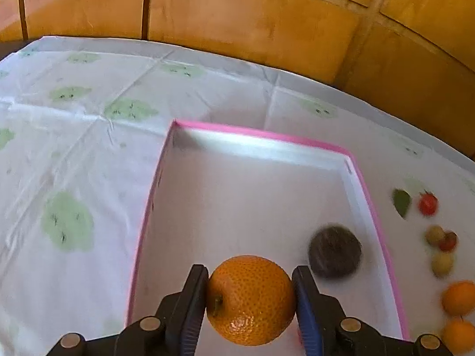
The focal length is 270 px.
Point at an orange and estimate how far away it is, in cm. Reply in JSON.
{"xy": [249, 292], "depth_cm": 9.0}
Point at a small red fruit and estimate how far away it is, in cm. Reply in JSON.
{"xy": [429, 202], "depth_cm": 29.2}
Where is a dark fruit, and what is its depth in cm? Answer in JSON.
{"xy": [335, 250], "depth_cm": 19.8}
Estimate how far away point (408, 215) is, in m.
0.291
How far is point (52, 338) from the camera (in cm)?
13.3
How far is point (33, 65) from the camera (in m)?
0.328
